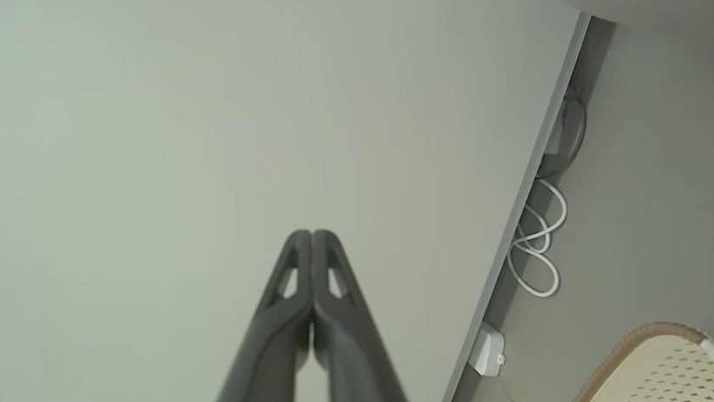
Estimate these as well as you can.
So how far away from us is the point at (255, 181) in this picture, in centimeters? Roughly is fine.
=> 67 centimeters.
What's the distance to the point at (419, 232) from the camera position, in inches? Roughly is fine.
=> 30 inches.
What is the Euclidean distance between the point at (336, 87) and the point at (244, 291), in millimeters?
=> 392 millimeters.
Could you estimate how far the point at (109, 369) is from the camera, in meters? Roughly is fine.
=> 0.77 meters.
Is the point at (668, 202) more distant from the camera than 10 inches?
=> Yep.
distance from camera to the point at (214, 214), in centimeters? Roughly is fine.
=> 68 centimeters.
